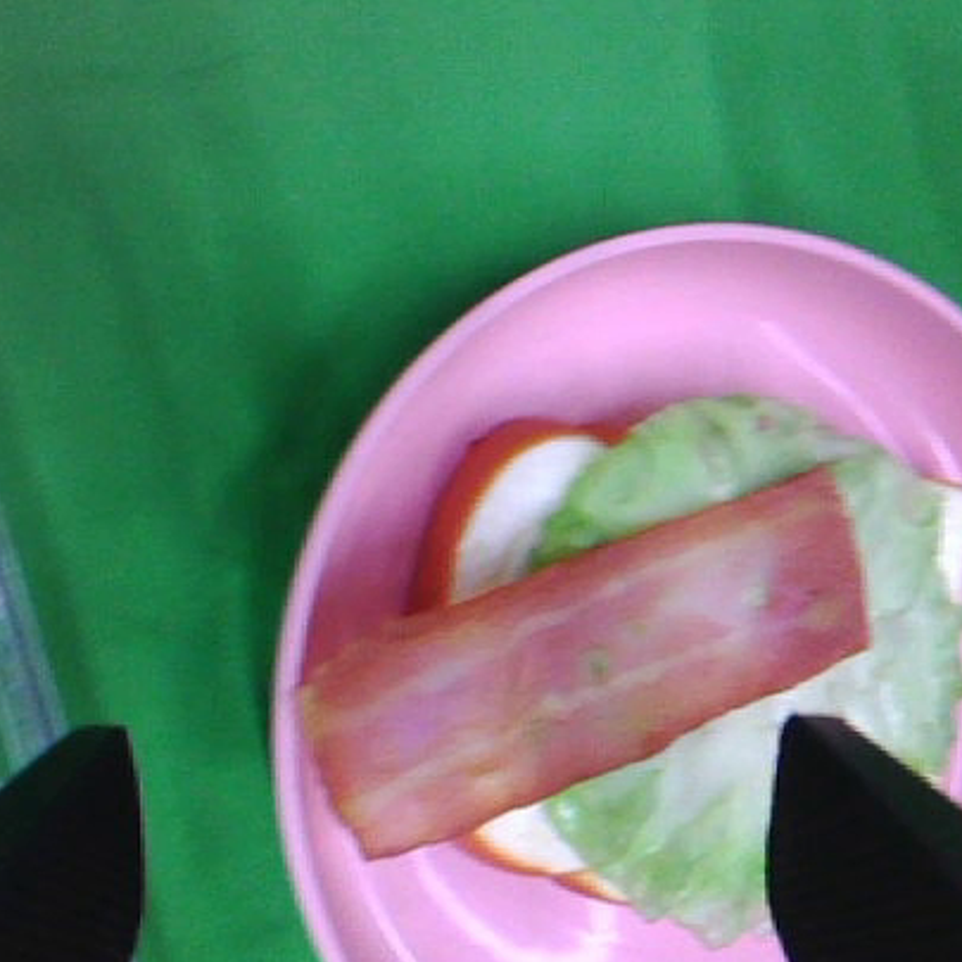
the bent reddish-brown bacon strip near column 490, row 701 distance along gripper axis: 91 mm.
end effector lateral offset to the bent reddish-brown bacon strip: 9 mm to the right.
